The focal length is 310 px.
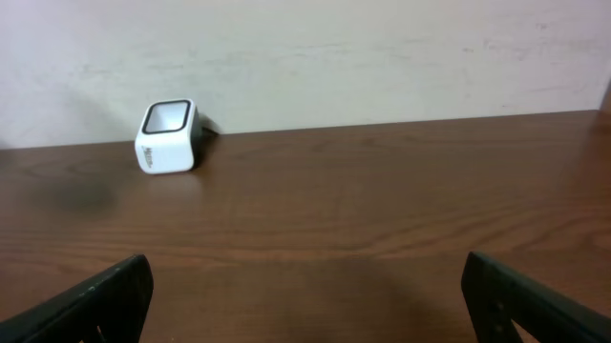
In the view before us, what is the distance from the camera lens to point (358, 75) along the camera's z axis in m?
0.57

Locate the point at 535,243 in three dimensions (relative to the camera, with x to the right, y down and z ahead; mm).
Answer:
(244, 77, 322)

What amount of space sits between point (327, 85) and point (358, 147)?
138mm

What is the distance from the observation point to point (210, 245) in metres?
0.35

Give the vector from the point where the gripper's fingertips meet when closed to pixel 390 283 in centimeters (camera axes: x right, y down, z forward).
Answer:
(8.4, 7.3, 19.8)

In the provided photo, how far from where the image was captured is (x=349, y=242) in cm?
34.3

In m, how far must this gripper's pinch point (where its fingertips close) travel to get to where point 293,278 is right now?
0.22

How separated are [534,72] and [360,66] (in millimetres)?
329

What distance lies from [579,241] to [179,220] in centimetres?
45.6

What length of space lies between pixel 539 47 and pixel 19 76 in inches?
37.70

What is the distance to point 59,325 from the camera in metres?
0.06

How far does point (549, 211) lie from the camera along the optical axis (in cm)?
36.3

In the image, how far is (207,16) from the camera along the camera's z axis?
524 mm

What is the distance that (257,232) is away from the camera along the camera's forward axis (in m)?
0.37

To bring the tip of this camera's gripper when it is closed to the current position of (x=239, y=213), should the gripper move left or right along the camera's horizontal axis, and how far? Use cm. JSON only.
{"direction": "left", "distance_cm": 8.2}

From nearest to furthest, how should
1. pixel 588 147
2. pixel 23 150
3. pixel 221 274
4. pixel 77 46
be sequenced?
pixel 221 274, pixel 588 147, pixel 77 46, pixel 23 150

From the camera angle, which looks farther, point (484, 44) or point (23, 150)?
point (23, 150)

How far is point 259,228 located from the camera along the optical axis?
0.38 m

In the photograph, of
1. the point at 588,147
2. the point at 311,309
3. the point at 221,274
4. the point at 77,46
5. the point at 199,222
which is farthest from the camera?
the point at 77,46

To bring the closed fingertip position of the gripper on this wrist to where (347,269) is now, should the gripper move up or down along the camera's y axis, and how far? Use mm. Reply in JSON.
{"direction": "down", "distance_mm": 65}

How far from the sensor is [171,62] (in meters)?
0.56

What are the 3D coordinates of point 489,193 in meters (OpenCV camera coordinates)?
(0.243, 0.031, 0.401)

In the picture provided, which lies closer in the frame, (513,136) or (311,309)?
(311,309)

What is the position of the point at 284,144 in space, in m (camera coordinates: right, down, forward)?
(-0.034, -0.047, 0.571)

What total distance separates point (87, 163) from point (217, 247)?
382 millimetres

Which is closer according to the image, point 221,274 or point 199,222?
point 221,274

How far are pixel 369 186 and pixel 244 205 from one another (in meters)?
0.17
